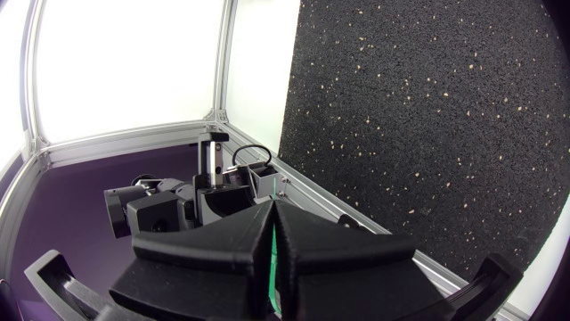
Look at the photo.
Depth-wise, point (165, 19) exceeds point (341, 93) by 0.163 m.
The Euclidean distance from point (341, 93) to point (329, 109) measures 0.040 m.
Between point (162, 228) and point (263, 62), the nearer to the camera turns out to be point (162, 228).
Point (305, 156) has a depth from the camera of 0.429 m.
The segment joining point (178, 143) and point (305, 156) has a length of 0.478 m.
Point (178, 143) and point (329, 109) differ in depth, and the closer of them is point (329, 109).
